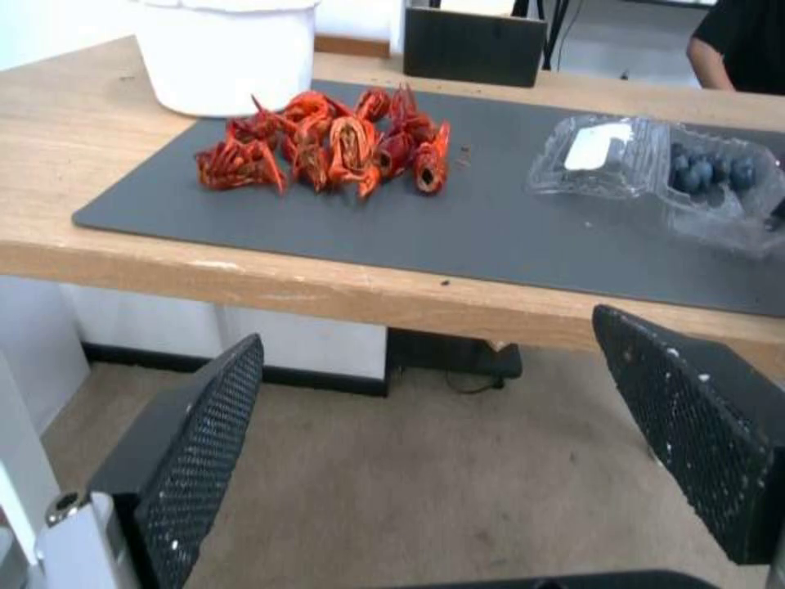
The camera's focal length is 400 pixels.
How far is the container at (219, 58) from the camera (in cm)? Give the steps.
True size ≈ 18.3 cm
Edge pixels: (143, 58), (312, 58)
Apparent size = 312 − 143 = 169 px
Depth = focal length × true size ÷ apparent size = 400 × 18.3 ÷ 169 = 43.3 cm
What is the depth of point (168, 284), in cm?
26.1
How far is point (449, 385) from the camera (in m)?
1.339
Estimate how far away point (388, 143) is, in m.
0.355
